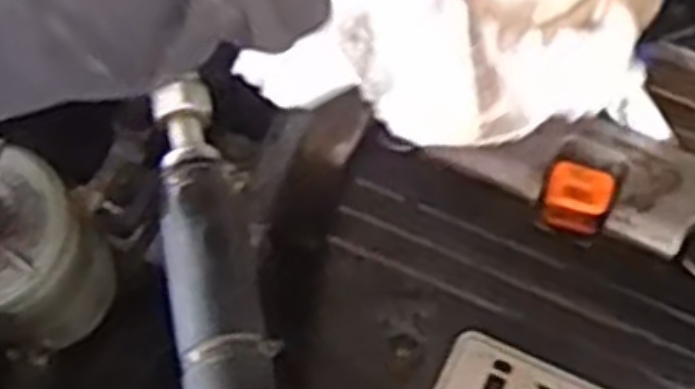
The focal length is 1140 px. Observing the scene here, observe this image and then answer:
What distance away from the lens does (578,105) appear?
579 mm

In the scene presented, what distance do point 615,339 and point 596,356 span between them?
0.57 inches

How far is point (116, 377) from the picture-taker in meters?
0.637

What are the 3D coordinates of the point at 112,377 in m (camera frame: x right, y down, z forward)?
(-0.129, 0.101, 0.636)

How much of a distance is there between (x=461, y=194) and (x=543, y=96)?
86mm

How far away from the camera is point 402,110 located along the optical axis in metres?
0.560

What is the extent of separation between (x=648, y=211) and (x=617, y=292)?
0.050 m

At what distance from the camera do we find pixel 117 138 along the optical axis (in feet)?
2.399

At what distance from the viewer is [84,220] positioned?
2.036 ft

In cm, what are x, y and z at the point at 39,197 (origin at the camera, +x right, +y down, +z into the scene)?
(-15.0, 0.2, 56.5)

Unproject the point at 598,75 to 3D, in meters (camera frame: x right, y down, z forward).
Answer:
(0.127, -0.060, 0.570)

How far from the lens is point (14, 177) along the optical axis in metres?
0.569

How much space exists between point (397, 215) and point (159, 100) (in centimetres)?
14.5

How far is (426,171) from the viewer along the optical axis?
0.644m

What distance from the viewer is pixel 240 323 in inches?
21.00

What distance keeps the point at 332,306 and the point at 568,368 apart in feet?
0.422

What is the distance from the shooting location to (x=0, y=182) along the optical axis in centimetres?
56.9

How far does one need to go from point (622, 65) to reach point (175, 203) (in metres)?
0.235

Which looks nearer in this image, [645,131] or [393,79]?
[393,79]
